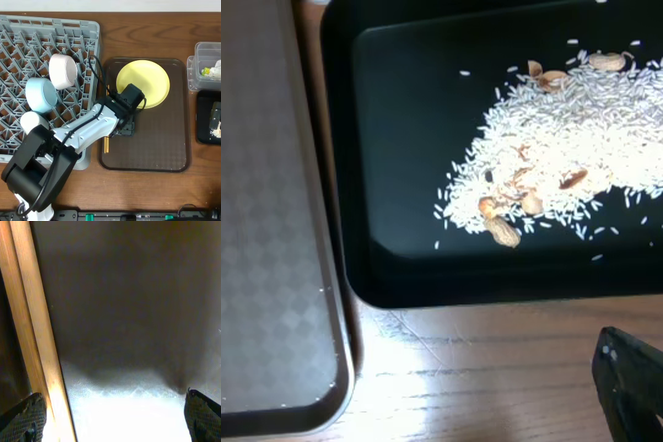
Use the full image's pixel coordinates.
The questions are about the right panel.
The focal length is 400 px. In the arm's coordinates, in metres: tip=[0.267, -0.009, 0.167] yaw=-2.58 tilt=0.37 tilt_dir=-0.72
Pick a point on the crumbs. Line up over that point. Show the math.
Crumbs: at (600, 136)
Going straight down, the gripper lands at: (418, 251)
Error right in the picture: about 0.113 m
Error up in the picture: about 0.078 m
Picture right, in the arm's axes = (cos(yaw), sin(yaw)) = (cos(-2.58), sin(-2.58)) = (-0.846, -0.533)
Picture up, in the arm's axes = (-sin(yaw), cos(yaw)) = (0.533, -0.846)
Move = error right * picture right + error up * picture up = 0.113 * (-0.846, -0.533) + 0.078 * (0.533, -0.846) = (-0.054, -0.126) m
Goal = tip + move = (0.267, -0.009) + (-0.054, -0.126) = (0.213, -0.135) m
Length of the move = sqrt((-0.054)^2 + (-0.126)^2) = 0.137 m
Lined up to begin with (within 0.02 m)? 0.137 >= 0.02, so no
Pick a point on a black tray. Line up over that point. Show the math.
Black tray: at (367, 184)
Going straight down, the gripper lands at: (418, 251)
Error right in the picture: about -0.036 m
Error up in the picture: about 0.045 m
Picture right, in the arm's axes = (cos(yaw), sin(yaw)) = (cos(-2.58), sin(-2.58)) = (-0.846, -0.533)
Picture up, in the arm's axes = (-sin(yaw), cos(yaw)) = (0.533, -0.846)
Move = error right * picture right + error up * picture up = -0.036 * (-0.846, -0.533) + 0.045 * (0.533, -0.846) = (0.054, -0.019) m
Goal = tip + move = (0.267, -0.009) + (0.054, -0.019) = (0.321, -0.028) m
Length of the move = sqrt(0.054^2 + (-0.019)^2) = 0.057 m
Lined up to begin with (within 0.02 m)? 0.057 >= 0.02, so no
